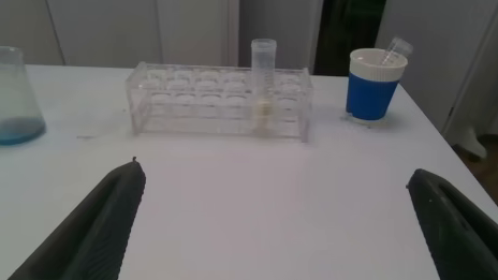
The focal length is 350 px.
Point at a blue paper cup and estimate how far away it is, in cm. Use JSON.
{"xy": [372, 79], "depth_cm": 47.1}
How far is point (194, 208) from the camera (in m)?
0.37
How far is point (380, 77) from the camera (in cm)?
46.8
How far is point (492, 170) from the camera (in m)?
1.66
